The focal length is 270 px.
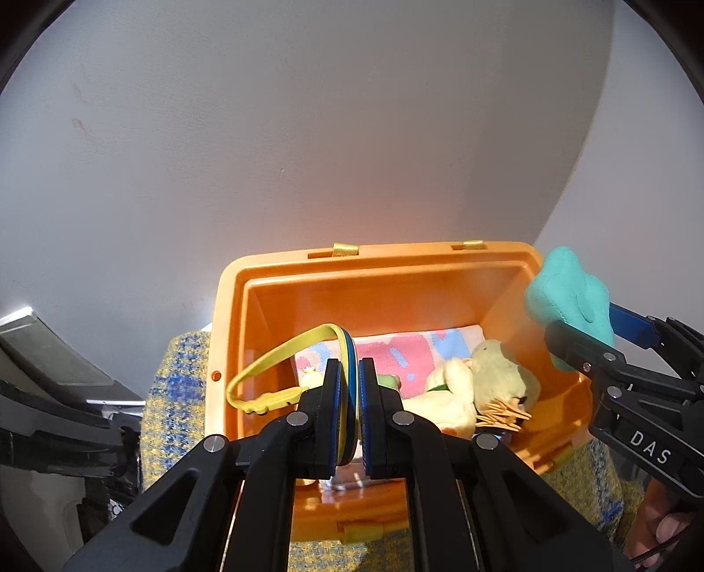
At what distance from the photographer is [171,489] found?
1.71 inches

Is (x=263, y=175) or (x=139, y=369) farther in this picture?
(x=139, y=369)

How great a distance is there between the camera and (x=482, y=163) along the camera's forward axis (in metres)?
0.23

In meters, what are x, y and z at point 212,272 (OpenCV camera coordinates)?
(-0.165, -0.026, 0.302)

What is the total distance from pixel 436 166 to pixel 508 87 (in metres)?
0.12

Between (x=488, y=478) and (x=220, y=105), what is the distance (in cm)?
27.0

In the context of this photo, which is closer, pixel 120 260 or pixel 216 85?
pixel 216 85

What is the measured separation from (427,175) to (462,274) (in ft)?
0.33

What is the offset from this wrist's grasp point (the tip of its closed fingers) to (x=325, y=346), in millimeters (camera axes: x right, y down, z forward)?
(-23, 20, 145)

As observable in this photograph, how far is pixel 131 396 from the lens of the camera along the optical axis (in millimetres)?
525

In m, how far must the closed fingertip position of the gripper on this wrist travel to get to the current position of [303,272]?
0.10

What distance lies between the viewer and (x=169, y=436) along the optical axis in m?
0.22

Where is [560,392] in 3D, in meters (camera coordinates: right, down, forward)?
(0.198, 0.092, 0.180)

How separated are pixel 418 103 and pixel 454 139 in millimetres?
51

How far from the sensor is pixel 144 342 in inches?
15.16

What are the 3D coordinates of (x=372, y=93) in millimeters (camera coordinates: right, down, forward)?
(20, -160, 173)

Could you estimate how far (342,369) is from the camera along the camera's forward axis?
0.11 metres

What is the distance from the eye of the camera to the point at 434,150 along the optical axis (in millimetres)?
216

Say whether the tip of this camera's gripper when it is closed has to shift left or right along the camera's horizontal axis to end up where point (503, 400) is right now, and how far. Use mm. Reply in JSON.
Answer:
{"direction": "right", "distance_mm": 116}

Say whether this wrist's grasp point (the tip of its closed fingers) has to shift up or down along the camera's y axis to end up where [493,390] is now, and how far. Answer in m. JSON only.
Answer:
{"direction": "down", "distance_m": 0.038}

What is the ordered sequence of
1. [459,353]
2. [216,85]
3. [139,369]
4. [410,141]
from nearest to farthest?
[216,85] < [410,141] < [459,353] < [139,369]

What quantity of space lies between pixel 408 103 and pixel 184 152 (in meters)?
0.20

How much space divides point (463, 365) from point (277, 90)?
273 millimetres

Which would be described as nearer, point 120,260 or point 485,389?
point 485,389

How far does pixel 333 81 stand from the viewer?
0.16 m

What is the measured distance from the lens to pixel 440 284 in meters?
0.23

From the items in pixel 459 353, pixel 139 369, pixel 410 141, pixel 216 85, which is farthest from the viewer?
pixel 139 369
